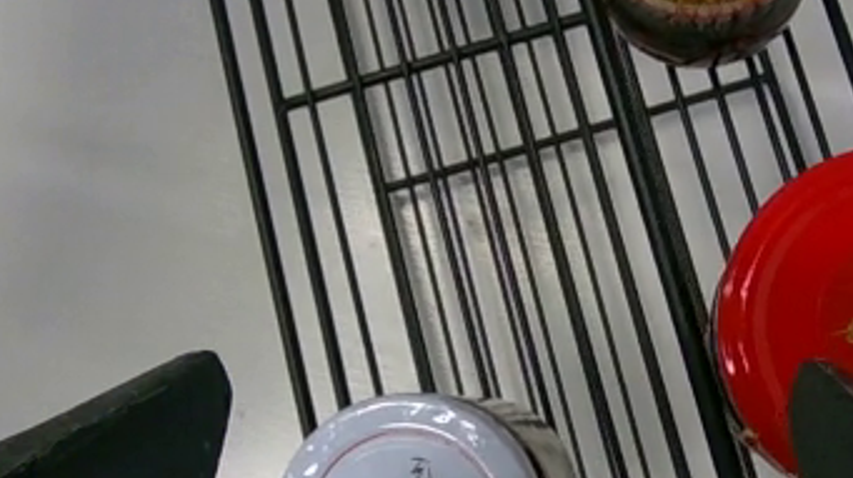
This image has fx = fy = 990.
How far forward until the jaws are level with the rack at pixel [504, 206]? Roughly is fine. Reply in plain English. 0.23 meters or so.
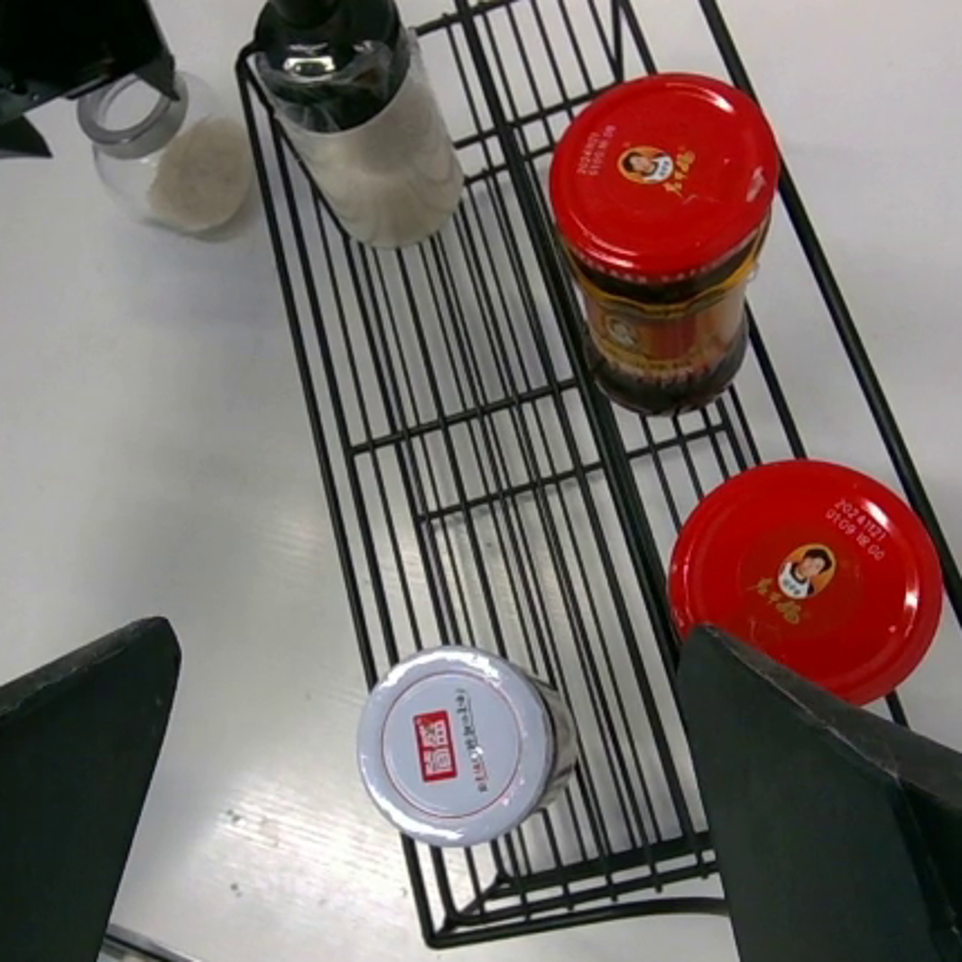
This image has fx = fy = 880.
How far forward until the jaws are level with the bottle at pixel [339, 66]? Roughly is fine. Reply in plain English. 0.25 meters or so.
